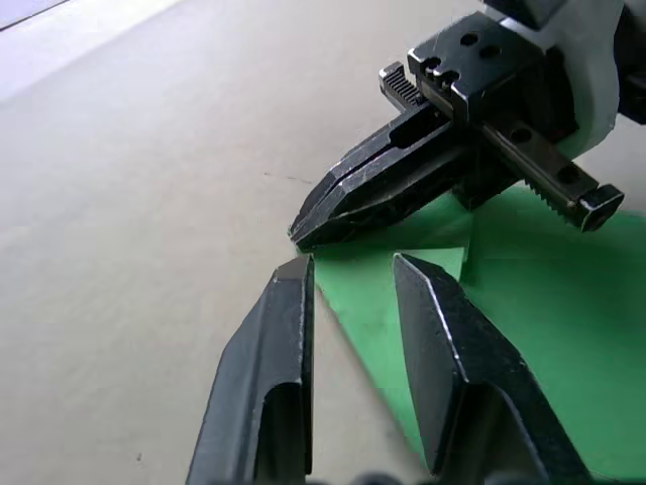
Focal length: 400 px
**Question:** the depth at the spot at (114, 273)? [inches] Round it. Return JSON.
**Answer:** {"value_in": 6}

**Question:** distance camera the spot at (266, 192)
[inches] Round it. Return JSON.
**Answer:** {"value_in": 7}

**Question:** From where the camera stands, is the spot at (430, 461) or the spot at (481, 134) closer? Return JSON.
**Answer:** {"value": "spot at (430, 461)"}

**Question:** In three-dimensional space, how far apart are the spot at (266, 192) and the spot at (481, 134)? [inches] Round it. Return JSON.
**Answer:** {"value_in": 4}

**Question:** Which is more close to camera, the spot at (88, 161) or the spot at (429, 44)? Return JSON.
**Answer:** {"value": "spot at (429, 44)"}

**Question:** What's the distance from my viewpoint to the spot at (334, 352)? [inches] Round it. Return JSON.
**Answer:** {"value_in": 5}

